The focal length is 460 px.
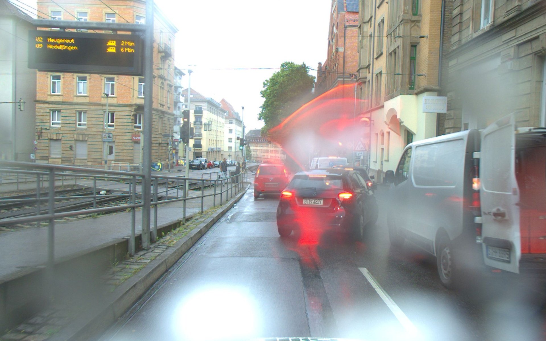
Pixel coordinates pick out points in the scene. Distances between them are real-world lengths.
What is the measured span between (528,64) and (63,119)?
52.5m

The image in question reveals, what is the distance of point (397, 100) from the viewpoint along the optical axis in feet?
77.0

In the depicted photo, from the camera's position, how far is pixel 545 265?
5.01 metres

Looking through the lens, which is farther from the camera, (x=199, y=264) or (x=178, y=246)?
(x=178, y=246)

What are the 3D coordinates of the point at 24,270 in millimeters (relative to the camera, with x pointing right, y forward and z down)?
(-2157, 3921, 839)

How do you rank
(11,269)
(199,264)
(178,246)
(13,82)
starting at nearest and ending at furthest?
(11,269)
(199,264)
(178,246)
(13,82)

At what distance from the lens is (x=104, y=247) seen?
5514mm

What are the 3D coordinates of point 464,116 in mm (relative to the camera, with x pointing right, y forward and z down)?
(7163, 17586, -1887)

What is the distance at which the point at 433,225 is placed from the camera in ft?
21.2

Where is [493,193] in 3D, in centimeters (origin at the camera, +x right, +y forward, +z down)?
(230, 487, 26)

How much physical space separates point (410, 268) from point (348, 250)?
1.54 meters

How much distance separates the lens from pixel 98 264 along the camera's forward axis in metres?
5.32

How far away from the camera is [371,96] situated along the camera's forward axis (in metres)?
34.2

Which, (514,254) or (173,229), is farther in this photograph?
(173,229)

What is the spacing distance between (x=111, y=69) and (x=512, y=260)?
228 inches

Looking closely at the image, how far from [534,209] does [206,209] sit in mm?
10653

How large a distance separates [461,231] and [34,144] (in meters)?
54.8

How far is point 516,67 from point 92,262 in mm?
12564

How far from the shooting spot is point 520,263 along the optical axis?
5.07m

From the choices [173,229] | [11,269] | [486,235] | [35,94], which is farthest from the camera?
[35,94]

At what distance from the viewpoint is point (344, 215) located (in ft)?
28.9

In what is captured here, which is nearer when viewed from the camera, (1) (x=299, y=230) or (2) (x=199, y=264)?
(2) (x=199, y=264)

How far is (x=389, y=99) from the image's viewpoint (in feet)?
82.8
